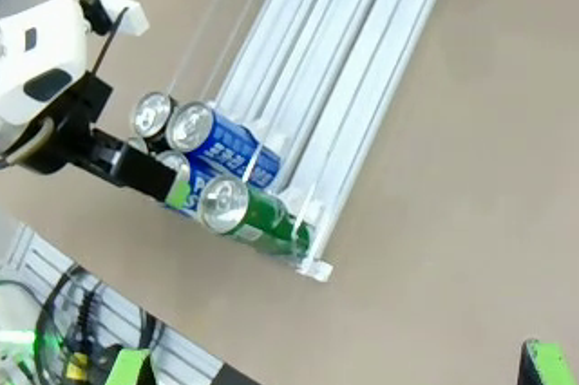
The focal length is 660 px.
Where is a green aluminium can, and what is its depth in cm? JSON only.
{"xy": [237, 210], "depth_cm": 54.7}
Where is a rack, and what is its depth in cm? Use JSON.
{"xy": [313, 46], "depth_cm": 74.4}
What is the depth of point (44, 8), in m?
0.413
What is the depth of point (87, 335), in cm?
92.7
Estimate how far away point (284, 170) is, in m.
0.702
